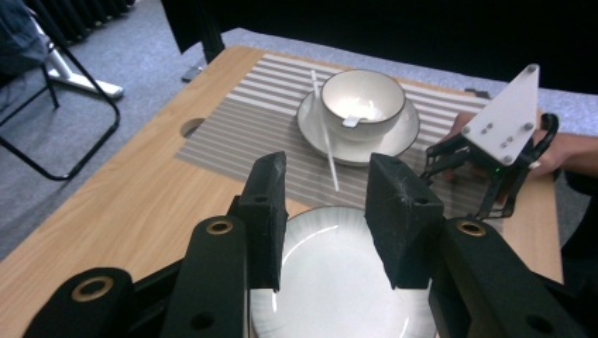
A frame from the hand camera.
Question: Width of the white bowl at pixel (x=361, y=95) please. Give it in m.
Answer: 0.108

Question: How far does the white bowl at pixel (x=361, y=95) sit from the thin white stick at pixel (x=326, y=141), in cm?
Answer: 10.3

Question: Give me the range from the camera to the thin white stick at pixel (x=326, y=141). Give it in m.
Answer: 0.413

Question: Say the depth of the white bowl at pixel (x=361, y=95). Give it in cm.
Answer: 45.7

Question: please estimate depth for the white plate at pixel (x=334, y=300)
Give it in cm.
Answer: 31.0

